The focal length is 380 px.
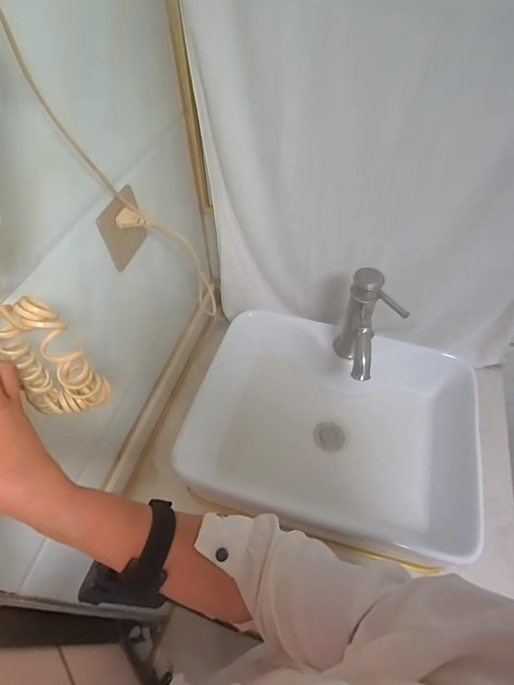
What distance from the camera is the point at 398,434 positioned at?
698 millimetres

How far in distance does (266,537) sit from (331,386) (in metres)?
0.41

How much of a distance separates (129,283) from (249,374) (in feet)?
0.95

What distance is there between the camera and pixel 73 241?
1.522ft

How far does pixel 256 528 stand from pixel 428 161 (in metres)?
0.57

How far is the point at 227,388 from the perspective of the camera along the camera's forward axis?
731 millimetres

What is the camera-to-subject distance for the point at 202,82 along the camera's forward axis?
55.5cm

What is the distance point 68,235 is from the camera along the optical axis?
45.4cm

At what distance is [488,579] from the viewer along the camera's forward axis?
60.0 centimetres

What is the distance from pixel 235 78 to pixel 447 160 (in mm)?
341

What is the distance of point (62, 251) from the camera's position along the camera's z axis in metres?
0.45

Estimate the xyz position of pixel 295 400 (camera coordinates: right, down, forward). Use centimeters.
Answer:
(7.7, 11.6, 74.4)

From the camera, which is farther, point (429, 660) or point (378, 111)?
point (378, 111)

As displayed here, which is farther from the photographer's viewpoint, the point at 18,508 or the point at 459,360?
the point at 459,360

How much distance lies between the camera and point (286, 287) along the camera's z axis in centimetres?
82.3

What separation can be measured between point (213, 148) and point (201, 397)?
421 millimetres

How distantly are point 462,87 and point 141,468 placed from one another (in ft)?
2.53

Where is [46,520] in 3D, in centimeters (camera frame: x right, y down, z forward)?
(-16.1, 13.7, 29.3)

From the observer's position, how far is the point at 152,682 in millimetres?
1079

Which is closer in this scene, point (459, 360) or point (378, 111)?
point (378, 111)

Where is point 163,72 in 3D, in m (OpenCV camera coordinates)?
(-0.138, -0.398, 0.570)

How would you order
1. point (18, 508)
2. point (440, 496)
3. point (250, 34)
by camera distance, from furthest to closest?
point (440, 496) > point (250, 34) > point (18, 508)

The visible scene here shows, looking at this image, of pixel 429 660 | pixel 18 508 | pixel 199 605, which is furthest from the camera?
pixel 199 605
